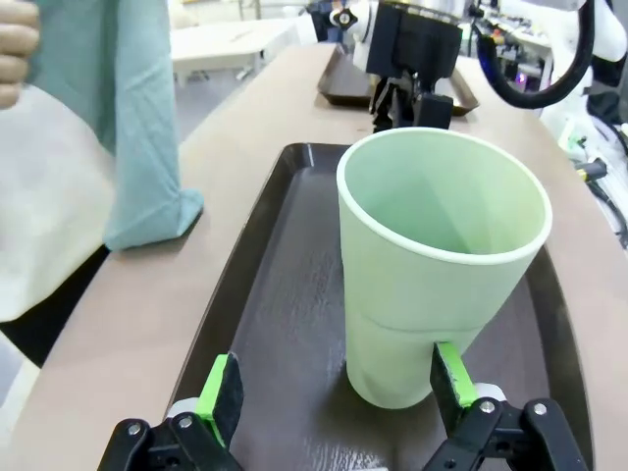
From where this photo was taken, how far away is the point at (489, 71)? Roughly 29.8 centimeters from the viewpoint.
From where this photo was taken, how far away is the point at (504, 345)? Roughly 24.9 centimeters from the viewpoint.
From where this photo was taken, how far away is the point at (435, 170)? Roughly 15.5 centimeters from the viewpoint.
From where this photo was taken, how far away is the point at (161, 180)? Roughly 30.8 centimeters from the viewpoint.
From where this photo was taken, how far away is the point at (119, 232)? Roughly 31.3 centimeters from the viewpoint.
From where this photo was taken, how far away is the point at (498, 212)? Roughly 14.2 centimeters from the viewpoint.
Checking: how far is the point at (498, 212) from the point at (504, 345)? It's about 16.0 centimeters.
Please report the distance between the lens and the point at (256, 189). Approximately 40.7 centimeters.
